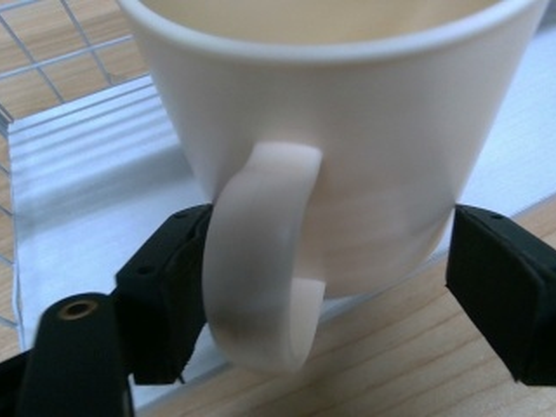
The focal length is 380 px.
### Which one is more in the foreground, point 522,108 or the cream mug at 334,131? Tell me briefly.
the cream mug at 334,131

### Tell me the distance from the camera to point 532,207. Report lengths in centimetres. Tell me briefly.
Roughly 13.6 cm.

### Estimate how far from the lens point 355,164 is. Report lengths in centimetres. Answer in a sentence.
That's 6.5 cm.

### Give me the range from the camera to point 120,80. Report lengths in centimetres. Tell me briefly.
Estimated at 22.2 cm.

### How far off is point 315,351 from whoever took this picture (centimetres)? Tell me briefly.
13.0 cm, roughly.

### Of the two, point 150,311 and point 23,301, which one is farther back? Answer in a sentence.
That's point 23,301.

